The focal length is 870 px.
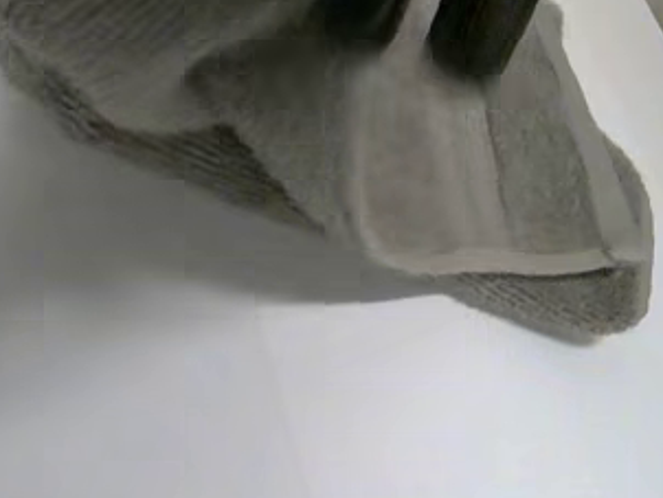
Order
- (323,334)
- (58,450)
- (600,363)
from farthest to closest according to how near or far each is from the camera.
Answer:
(600,363) > (323,334) > (58,450)

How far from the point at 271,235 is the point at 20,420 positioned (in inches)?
4.50

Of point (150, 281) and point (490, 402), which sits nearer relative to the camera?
point (150, 281)

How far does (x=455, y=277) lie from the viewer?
361 mm

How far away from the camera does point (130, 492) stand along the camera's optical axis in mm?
228

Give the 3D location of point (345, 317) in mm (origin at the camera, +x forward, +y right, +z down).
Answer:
(312, 4, 23)

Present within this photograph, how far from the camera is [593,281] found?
415mm

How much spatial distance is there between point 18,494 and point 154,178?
0.348 feet

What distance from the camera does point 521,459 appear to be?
350 mm

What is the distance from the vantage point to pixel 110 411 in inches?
9.16

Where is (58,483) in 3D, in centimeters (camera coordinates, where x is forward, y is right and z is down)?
(21.5, -6.8, 5.8)

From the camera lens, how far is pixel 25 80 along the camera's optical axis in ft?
0.806

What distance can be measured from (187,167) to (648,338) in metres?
0.286

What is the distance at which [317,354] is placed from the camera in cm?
29.6

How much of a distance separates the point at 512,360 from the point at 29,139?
0.716ft

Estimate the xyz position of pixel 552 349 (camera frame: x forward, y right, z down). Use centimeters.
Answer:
(39.8, 9.1, 4.1)

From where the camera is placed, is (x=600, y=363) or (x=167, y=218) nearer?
(x=167, y=218)

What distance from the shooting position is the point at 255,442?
263 millimetres

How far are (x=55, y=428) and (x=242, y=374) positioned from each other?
0.218ft

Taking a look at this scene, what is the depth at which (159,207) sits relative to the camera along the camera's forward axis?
10.62 inches

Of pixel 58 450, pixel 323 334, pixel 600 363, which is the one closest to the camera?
pixel 58 450

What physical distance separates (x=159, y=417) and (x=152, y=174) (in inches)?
3.00
